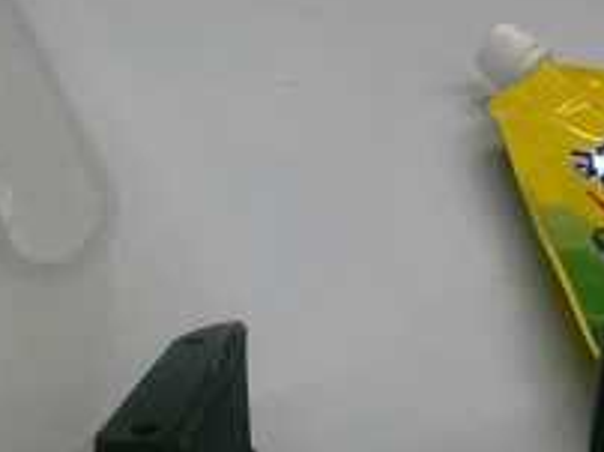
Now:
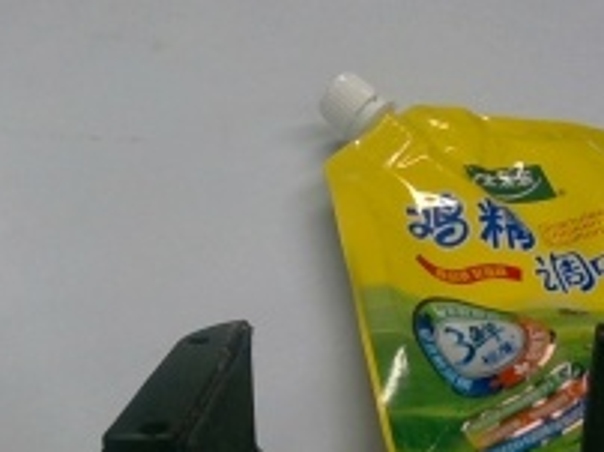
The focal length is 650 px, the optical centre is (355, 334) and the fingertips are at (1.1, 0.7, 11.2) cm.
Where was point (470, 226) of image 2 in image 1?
out of view
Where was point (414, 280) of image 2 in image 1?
[588, 210]
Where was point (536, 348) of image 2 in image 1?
out of view
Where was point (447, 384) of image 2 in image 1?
out of view
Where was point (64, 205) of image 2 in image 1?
[229, 133]
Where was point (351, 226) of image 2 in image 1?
[522, 155]
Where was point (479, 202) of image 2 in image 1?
out of view
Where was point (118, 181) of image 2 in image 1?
[278, 116]
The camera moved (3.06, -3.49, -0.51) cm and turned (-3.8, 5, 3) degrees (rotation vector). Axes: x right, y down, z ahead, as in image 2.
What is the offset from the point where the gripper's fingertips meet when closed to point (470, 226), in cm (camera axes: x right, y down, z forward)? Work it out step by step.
In image 1: out of view, so can't triangulate
Estimated depth ~ 21.5 cm
Right of the camera = (x - centre x) * depth / focal length = (470 - 355) * 21.5 / 650 = 3.8 cm
Down from the camera = (y - centre y) * depth / focal length = (226 - 334) * 21.5 / 650 = -3.6 cm
From the fingertips = (right, down, depth) - fingertips = (3.8, -3.6, 21.5) - (1.1, 0.7, 11.2) = (2.7, -4.3, 10.3) cm
Between the fingers? no
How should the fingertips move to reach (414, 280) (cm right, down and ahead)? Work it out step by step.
In image 1: (588, 210)
Lens distortion: small
Corrected for the turn = (588, 210) rotated by (3.8, -5, -3) degrees = (521, 158)
Disparity in y = 158 - 280 = -122 px
Pixels from centre = 158 - 334 = -176 px
Depth = (focal length * move down - pixels from centre * move ahead) / disparity = (650 * (-3.49) - (-176) * (-0.51)) / (-122) = (-2268.5 - 89.76) / (-122) = -2358.26 / (-122) = 19.3 cm
Right of the camera = (x - centre x) * depth / focal length = (414 - 355) * 19.3 / 650 = 1.8 cm
Down from the camera = (y - centre y) * depth / focal length = (280 - 334) * 19.3 / 650 = -1.6 cm
From the fingertips = (right, down, depth) - fingertips = (1.8, -1.6, 19.3) - (1.1, 0.7, 11.2) = (0.7, -2.3, 8.1) cm
Between the fingers? no
